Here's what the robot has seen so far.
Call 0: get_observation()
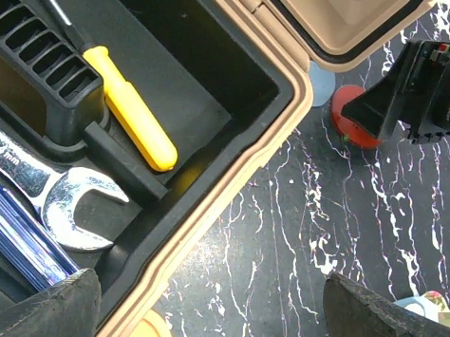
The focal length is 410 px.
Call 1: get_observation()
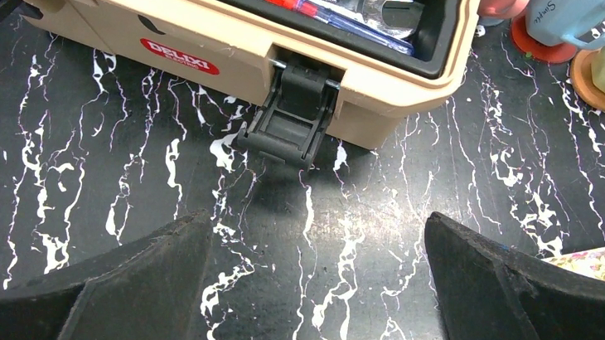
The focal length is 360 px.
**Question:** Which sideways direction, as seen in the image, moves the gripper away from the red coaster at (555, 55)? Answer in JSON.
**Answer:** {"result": "left"}

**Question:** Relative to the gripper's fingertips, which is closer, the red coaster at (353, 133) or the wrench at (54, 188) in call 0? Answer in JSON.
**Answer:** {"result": "wrench"}

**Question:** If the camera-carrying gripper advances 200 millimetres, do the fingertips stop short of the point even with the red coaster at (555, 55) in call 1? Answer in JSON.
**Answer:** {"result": true}

